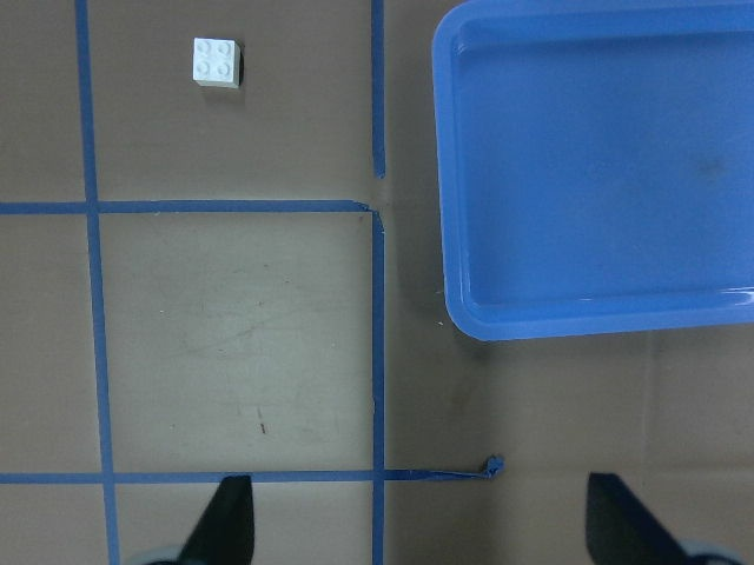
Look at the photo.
Input: how far forward must the claw go to be level with the tray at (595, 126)
[cm] No need to be exact. Digits only.
Output: 31
Input: wrist camera vertical offset from the tool axis to the tray
[cm] No need to be exact. Digits only. Positive means down.
Output: -16
Input: Which way is the tray, left or right of the gripper jaws?
Output: right
